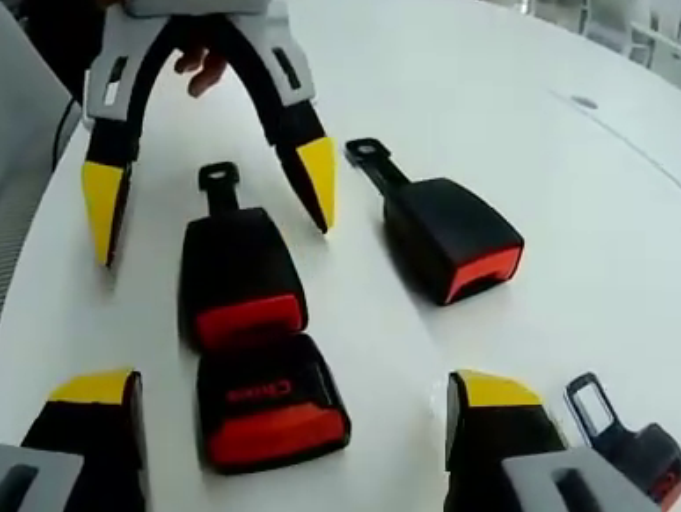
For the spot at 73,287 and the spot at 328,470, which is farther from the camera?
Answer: The spot at 73,287
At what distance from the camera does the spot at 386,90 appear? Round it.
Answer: 37 centimeters
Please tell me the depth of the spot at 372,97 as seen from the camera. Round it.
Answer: 36 centimeters
